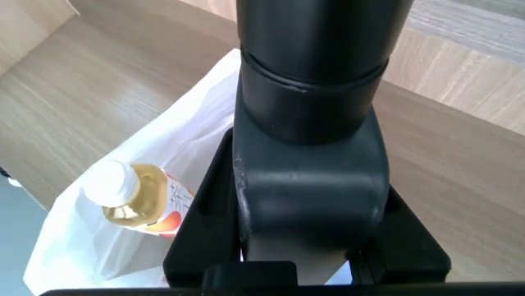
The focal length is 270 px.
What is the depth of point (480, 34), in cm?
31.3
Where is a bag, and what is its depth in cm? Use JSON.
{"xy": [92, 254], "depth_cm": 32.7}
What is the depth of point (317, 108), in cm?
6.1
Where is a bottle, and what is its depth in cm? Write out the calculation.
Pixel: (144, 201)
Edges: (126, 226), (147, 165)
Span in the image = √((147 - 126)² + (226 - 165)²) = 65 px
Physical span ≈ 6.2 cm
Distance = focal length × physical span / span in the image = 270 × 6.2 / 65 = 25.8 cm
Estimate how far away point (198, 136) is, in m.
0.399
